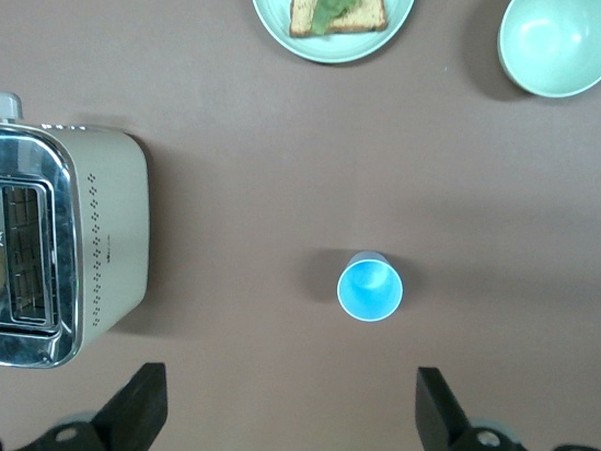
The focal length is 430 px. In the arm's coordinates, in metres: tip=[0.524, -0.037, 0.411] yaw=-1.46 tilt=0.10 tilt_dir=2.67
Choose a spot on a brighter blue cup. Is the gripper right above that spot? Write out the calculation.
Brighter blue cup: pixel (370, 285)
Spot straight below the gripper: (327, 223)
Offset right in the image ≈ 0.057 m
Offset up in the image ≈ -0.085 m
Image right, in the arm's axes = (cos(yaw), sin(yaw)) = (cos(-1.46), sin(-1.46)) = (0.111, -0.994)
Image up, in the arm's axes = (-sin(yaw), cos(yaw)) = (0.994, 0.111)
Move = offset right * image right + offset up * image up = 0.057 * (0.111, -0.994) + (-0.085) * (0.994, 0.111) = (-0.078, -0.066) m
New position = tip + move = (0.524, -0.037) + (-0.078, -0.066) = (0.446, -0.103) m
Distance to move = sqrt((-0.078)^2 + (-0.066)^2) = 0.102 m
Lined up (within 0.02 m)? 0.102 >= 0.02, so no
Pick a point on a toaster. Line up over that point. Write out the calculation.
Toaster: pixel (58, 191)
Spot straight below the gripper: (327, 223)
Offset right in the image ≈ -0.249 m
Offset up in the image ≈ 0.062 m
Image right, in the arm's axes = (cos(yaw), sin(yaw)) = (cos(-1.46), sin(-1.46)) = (0.111, -0.994)
Image up, in the arm's axes = (-sin(yaw), cos(yaw)) = (0.994, 0.111)
Move = offset right * image right + offset up * image up = -0.249 * (0.111, -0.994) + 0.062 * (0.994, 0.111) = (0.034, 0.254) m
New position = tip + move = (0.524, -0.037) + (0.034, 0.254) = (0.558, 0.217) m
Distance to move = sqrt(0.034^2 + 0.254^2) = 0.256 m
Lined up to begin with (within 0.02 m)? 0.256 >= 0.02, so no
